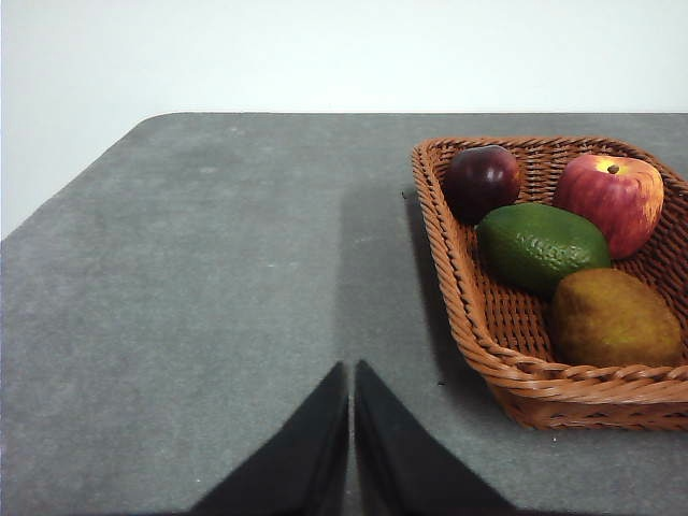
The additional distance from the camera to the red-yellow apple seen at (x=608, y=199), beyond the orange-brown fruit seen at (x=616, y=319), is 0.087 m.
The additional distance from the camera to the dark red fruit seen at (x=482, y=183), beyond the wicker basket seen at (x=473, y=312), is 0.145 m.
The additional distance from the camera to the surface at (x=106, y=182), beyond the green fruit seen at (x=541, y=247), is 0.199 m.
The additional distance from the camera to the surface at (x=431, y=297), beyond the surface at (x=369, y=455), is 0.246 m.
